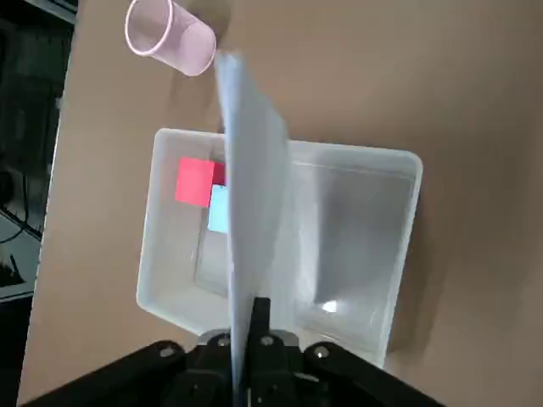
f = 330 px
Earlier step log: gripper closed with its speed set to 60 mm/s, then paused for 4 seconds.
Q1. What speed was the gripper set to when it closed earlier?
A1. 60 mm/s

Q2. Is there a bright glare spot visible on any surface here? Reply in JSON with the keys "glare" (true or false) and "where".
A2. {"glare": true, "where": "on the floor of the white container"}

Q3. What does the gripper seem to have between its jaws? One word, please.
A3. Sheet

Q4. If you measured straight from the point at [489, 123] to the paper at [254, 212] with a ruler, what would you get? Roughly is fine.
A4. roughly 32 cm

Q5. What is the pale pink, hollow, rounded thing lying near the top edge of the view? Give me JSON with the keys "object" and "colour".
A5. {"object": "cup", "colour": "pale pink"}

